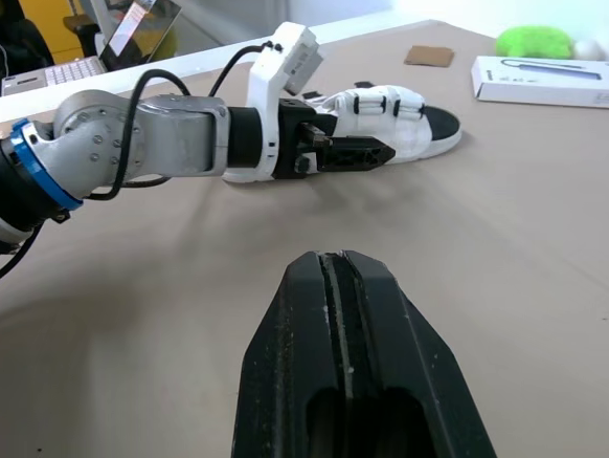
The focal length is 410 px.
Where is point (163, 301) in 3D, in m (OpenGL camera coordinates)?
(-0.105, -0.054, -0.302)

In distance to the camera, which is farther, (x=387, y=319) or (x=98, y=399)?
(x=98, y=399)

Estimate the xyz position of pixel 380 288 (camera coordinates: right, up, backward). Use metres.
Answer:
(0.013, -0.011, -0.073)

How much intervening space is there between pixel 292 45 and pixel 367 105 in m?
0.106

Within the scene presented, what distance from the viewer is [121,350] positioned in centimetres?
27.1

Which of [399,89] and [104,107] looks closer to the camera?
[104,107]

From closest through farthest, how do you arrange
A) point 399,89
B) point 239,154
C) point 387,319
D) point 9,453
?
point 387,319
point 9,453
point 239,154
point 399,89

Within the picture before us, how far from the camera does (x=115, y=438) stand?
8.89 inches

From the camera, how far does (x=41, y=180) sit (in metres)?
0.255

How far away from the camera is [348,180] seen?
1.362ft

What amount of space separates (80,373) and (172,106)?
0.189 m

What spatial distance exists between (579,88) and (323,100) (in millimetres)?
376

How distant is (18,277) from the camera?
327 millimetres

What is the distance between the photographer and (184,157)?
0.983 ft

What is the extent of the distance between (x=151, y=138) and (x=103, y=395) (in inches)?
6.66

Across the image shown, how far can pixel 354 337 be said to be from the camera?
6.4 centimetres

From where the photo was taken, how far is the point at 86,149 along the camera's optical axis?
26.0 centimetres

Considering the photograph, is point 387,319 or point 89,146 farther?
point 89,146

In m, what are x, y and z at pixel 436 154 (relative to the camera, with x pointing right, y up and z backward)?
(0.145, 0.082, -0.450)

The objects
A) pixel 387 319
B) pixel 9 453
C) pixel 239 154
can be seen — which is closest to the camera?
pixel 387 319

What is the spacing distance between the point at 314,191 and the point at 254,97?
0.113 metres

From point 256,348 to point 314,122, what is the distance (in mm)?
303

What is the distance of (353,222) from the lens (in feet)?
1.200
